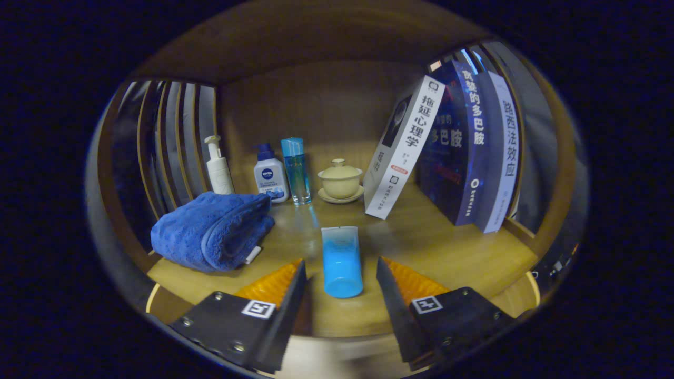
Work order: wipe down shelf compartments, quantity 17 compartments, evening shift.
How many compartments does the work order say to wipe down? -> 17 compartments
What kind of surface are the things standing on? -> A wooden shelf
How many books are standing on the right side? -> There are three books.
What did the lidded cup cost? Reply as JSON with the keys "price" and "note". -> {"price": null, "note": "The photo can't show what the cup cost."}
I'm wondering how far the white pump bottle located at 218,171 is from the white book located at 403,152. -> 33.0 centimeters
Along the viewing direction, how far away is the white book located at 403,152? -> 20.6 centimeters
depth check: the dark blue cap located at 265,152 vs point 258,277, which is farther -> the dark blue cap located at 265,152
